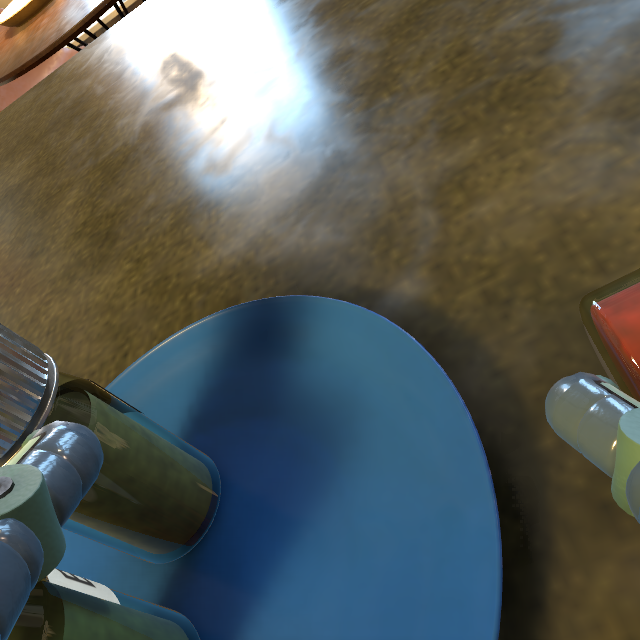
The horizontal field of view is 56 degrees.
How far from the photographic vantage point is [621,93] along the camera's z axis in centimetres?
22.9

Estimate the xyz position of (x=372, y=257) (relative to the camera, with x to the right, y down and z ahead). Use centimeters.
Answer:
(2.2, -2.6, 24.9)

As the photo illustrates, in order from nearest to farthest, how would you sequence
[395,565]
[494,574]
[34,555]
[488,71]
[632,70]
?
[34,555]
[494,574]
[395,565]
[632,70]
[488,71]

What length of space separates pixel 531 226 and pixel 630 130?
0.050 m

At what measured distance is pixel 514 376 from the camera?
0.186m

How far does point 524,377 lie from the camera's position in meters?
0.184

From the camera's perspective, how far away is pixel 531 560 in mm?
154

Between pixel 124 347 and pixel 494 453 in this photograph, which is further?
pixel 124 347

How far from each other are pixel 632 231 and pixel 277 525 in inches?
5.83

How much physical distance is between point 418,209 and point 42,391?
0.531ft

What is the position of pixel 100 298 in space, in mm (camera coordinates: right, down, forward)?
(-128, -13, 350)

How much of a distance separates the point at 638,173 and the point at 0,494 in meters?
0.210

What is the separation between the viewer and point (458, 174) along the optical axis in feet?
0.824

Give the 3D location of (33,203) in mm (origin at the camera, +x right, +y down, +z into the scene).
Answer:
(-240, -98, 502)

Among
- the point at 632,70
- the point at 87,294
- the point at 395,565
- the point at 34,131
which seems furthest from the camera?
the point at 34,131

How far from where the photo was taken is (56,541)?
7.7 centimetres

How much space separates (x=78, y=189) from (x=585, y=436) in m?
0.462

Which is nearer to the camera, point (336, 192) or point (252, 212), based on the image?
point (336, 192)

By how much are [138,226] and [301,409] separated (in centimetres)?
21.7

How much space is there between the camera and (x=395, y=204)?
261mm

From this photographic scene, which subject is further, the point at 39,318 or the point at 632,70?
the point at 39,318

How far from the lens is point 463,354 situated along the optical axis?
20.0 centimetres

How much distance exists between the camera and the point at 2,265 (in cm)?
45.9
